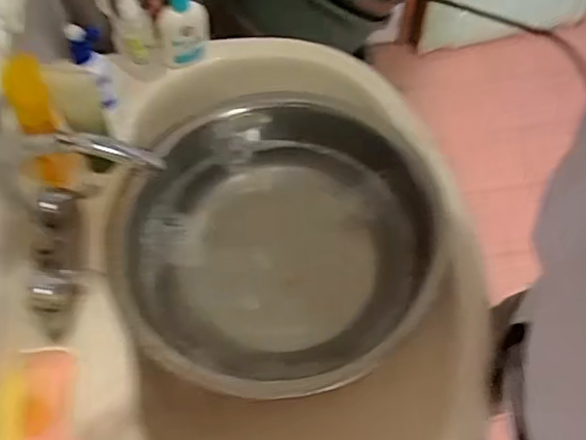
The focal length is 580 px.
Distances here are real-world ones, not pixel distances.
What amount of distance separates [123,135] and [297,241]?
0.270 m

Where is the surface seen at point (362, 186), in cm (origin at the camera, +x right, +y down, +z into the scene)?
(9.1, -4.4, 76.5)

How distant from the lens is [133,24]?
72.6 cm

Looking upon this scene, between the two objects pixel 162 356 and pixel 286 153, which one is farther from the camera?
pixel 286 153

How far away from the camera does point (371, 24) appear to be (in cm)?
137.6

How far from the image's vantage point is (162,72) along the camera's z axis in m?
0.829

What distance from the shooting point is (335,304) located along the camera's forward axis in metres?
0.702

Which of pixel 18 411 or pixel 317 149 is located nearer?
pixel 18 411

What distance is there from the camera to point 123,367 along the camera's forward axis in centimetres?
61.9

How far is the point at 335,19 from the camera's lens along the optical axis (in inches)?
52.71

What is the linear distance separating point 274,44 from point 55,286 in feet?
1.496

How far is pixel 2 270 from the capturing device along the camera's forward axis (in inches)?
23.79

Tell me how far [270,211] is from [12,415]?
1.205 ft

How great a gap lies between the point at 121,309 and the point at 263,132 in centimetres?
31.1

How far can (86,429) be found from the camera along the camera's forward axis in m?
0.546

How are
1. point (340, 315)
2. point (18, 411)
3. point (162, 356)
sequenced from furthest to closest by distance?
point (340, 315), point (162, 356), point (18, 411)

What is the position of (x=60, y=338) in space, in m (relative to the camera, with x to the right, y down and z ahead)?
(-0.238, 0.122, 0.607)

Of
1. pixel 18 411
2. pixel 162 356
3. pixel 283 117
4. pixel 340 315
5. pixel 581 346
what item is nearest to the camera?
pixel 581 346

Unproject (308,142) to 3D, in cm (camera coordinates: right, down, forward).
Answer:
(2.1, -10.5, 79.7)

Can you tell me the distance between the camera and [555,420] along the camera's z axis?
34.8 cm

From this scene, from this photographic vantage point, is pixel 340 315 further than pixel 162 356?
Yes

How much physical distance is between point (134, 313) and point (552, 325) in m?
0.454

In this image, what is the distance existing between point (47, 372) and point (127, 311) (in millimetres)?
102
